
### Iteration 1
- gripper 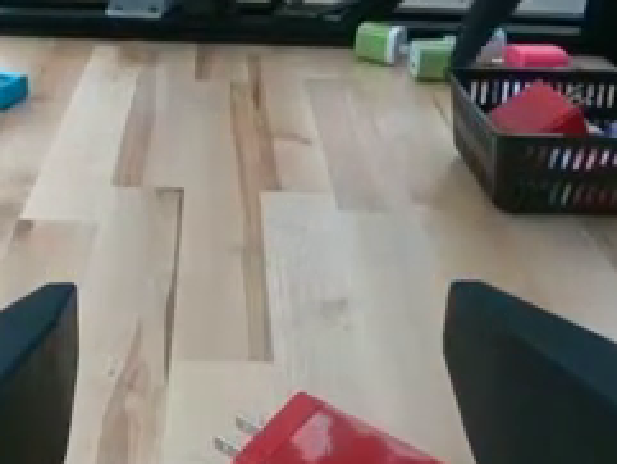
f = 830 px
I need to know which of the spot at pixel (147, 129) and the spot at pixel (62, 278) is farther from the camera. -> The spot at pixel (147, 129) is the more distant one.

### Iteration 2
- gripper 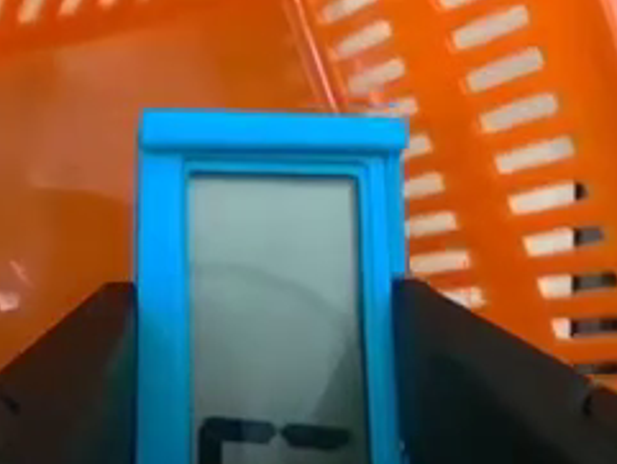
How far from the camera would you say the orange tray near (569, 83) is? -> About 13 centimetres.
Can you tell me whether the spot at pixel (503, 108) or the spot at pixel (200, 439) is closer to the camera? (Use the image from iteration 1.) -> The spot at pixel (200, 439) is the nearer one.
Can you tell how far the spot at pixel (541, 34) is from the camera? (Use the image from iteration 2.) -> Maybe 13 centimetres.

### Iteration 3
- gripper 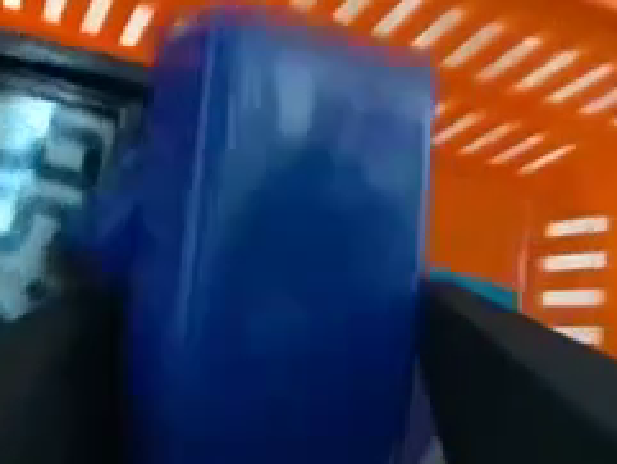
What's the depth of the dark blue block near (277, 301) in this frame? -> About 9 centimetres.
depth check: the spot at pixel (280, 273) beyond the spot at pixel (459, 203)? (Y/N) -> N.
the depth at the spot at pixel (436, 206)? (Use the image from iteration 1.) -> Estimated at 48 centimetres.
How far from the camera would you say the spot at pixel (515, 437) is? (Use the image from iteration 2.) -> 7 centimetres or so.
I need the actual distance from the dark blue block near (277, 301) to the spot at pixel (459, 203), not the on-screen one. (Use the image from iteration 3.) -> Straight line: 10 centimetres.
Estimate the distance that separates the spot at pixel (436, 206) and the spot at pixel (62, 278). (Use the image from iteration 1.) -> It's about 22 centimetres.
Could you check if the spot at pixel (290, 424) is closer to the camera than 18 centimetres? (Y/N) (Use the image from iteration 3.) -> Y.
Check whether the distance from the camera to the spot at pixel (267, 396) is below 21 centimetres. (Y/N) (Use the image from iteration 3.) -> Y.
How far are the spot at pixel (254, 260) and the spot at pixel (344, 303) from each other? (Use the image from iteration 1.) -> It comes to 5 centimetres.
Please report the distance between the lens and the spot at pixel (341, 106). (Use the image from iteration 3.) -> Roughly 10 centimetres from the viewpoint.
